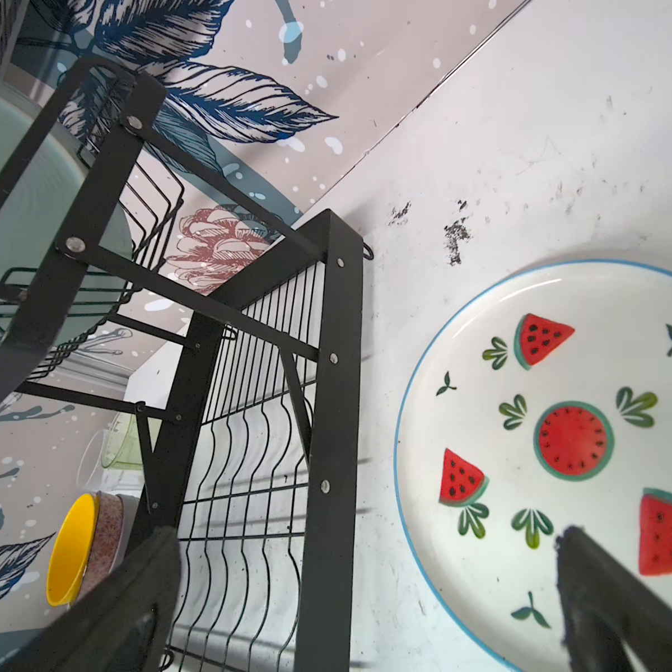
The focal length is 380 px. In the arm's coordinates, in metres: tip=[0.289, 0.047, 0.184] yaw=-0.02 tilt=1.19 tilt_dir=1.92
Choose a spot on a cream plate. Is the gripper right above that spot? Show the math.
Cream plate: pixel (619, 411)
Spot straight below the gripper: (579, 569)
Error right in the image ≈ 0.046 m
Error up in the image ≈ 0.065 m
Image right, in the arm's axes = (cos(yaw), sin(yaw)) = (cos(-0.02), sin(-0.02)) = (1.000, -0.020)
Image up, in the arm's axes = (-sin(yaw), cos(yaw)) = (0.020, 1.000)
Move = error right × image right + error up × image up = 0.046 × (1.000, -0.020) + 0.065 × (0.020, 1.000) = (0.047, 0.064) m
Target = tip + move = (0.289, 0.047) + (0.047, 0.064) = (0.336, 0.111) m
Distance to move = √(0.047² + 0.064²) = 0.079 m
Lined up (within 0.02 m)? 0.079 ≥ 0.02, so no
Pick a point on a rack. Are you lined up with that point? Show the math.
Rack: pixel (250, 463)
Spot straight below the gripper: (579, 569)
Error right in the image ≈ -0.297 m
Error up in the image ≈ 0.103 m
Image right, in the arm's axes = (cos(yaw), sin(yaw)) = (cos(-0.02), sin(-0.02)) = (1.000, -0.020)
Image up, in the arm's axes = (-sin(yaw), cos(yaw)) = (0.020, 1.000)
Move = error right × image right + error up × image up = -0.297 × (1.000, -0.020) + 0.103 × (0.020, 1.000) = (-0.295, 0.109) m
Target = tip + move = (0.289, 0.047) + (-0.295, 0.109) = (-0.006, 0.156) m
Distance to move = √((-0.295)² + 0.109²) = 0.314 m
Lined up (within 0.02 m)? 0.314 ≥ 0.02, so no
